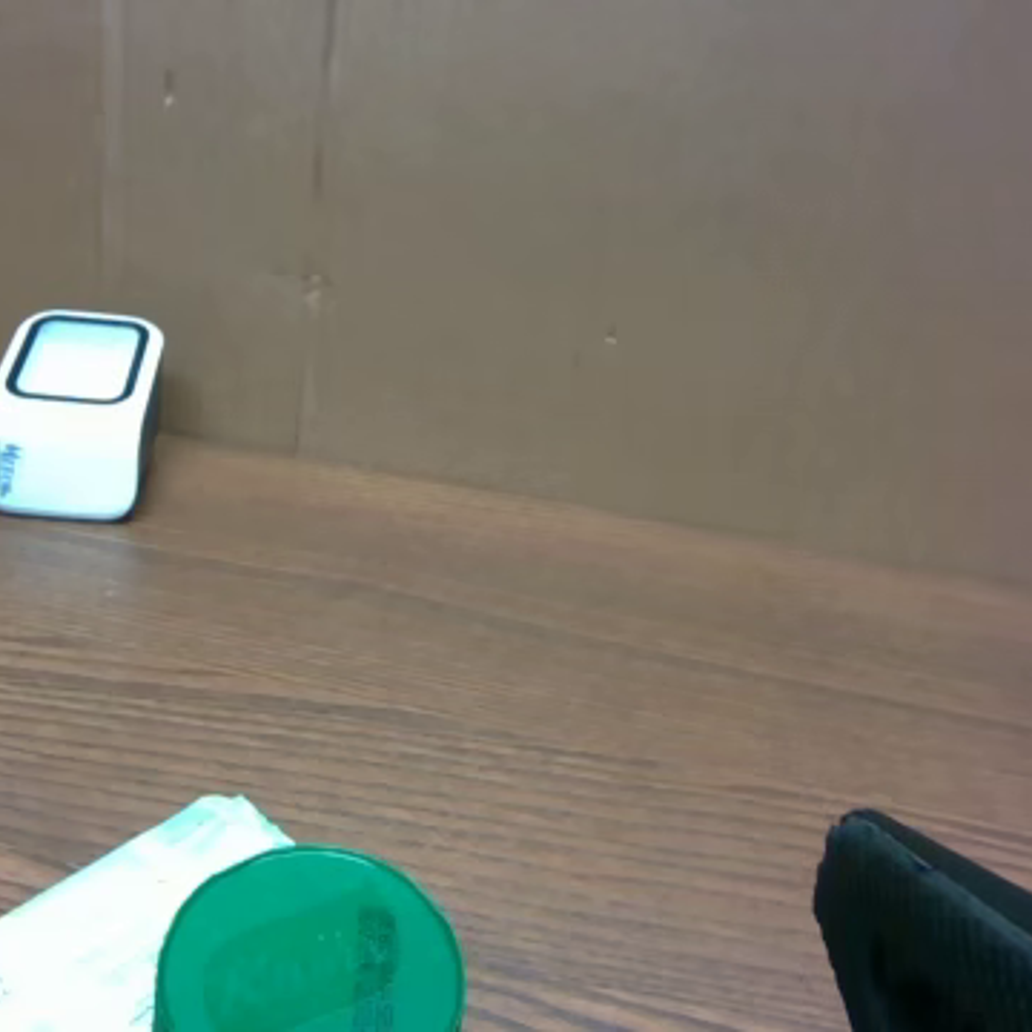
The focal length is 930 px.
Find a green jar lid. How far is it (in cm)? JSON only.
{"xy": [308, 944], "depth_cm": 20.1}
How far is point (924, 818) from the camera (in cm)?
38.5
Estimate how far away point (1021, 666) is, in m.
0.505
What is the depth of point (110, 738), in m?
0.375
